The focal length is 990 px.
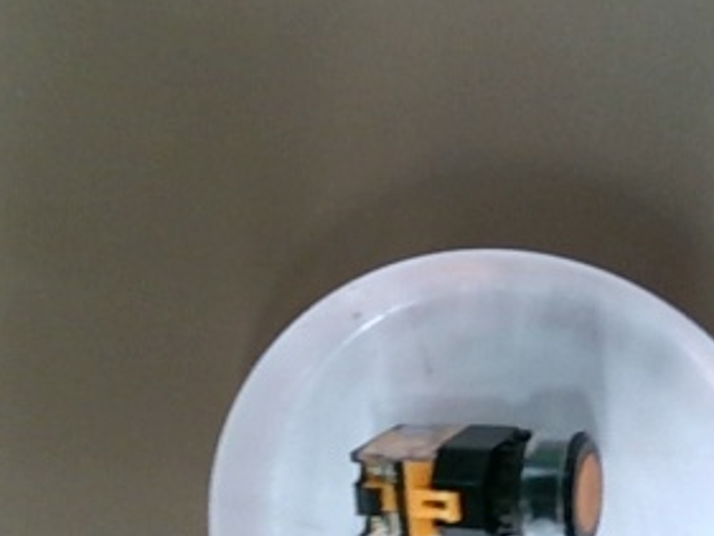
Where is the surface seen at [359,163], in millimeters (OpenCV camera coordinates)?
(2, -31, 310)

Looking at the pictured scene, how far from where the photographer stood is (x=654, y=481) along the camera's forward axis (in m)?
0.282

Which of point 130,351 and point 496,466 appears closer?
point 496,466

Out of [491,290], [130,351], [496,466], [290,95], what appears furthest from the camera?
[130,351]

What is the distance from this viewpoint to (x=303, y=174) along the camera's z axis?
31.7 centimetres

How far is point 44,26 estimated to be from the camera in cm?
34.3

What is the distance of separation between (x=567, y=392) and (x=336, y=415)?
7.5 centimetres

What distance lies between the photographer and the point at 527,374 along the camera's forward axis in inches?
11.62

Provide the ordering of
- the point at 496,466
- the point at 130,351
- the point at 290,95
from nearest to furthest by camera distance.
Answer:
1. the point at 496,466
2. the point at 290,95
3. the point at 130,351

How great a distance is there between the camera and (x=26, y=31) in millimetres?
345

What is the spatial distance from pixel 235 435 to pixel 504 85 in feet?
0.450

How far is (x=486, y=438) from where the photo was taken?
28.2 cm

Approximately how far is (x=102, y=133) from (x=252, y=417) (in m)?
0.105

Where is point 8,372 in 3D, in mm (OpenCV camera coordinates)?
(-120, 38, 362)

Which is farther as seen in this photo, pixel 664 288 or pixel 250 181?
pixel 250 181

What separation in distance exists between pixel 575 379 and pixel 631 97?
0.084 metres

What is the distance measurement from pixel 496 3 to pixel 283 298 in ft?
0.370

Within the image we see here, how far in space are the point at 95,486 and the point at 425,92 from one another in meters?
0.180

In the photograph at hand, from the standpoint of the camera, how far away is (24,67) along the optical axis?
0.347m

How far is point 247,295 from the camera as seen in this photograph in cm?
32.8

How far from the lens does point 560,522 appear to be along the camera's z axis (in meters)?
0.257

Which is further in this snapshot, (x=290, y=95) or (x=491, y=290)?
(x=290, y=95)

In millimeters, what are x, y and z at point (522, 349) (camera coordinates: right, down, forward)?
(50, 25, 295)
